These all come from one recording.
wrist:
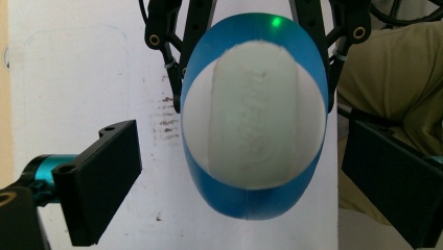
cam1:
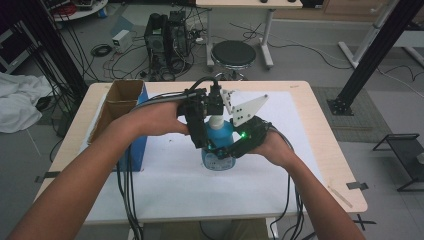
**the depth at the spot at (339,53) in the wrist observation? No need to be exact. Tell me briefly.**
It's roughly 128 millimeters from the lens.

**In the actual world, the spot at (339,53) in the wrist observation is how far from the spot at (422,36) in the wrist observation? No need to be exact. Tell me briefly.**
About 402 millimeters, straight-line.

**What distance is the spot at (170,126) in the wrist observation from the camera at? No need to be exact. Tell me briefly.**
Around 338 millimeters.

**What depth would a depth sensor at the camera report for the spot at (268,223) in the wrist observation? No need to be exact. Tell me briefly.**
I'd say 325 millimeters.

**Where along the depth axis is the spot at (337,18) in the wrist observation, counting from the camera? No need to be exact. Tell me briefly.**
I'd say 121 millimeters.

